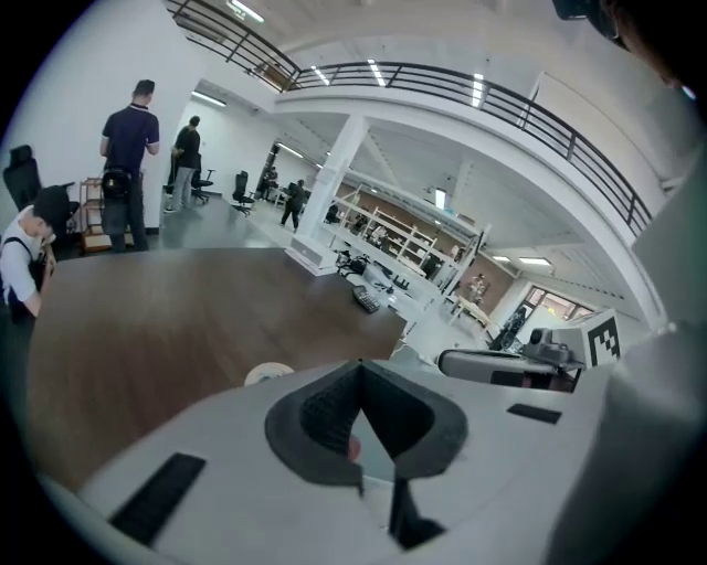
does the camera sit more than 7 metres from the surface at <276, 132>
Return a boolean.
False
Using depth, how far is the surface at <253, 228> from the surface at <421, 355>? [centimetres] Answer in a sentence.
The straight-line distance between the surface at <253, 228> and the surface at <421, 355> is 415.4 centimetres.
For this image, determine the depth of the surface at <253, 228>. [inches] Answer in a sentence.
The distance between the lens and the surface at <253, 228> is 133.4 inches.
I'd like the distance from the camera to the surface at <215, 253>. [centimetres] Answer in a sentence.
The distance from the camera to the surface at <215, 253> is 56.3 centimetres.
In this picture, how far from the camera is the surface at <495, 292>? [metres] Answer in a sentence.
The surface at <495, 292> has a depth from the camera of 4.358 metres.
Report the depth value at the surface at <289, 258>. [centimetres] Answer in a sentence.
The distance from the camera to the surface at <289, 258> is 86.5 centimetres.
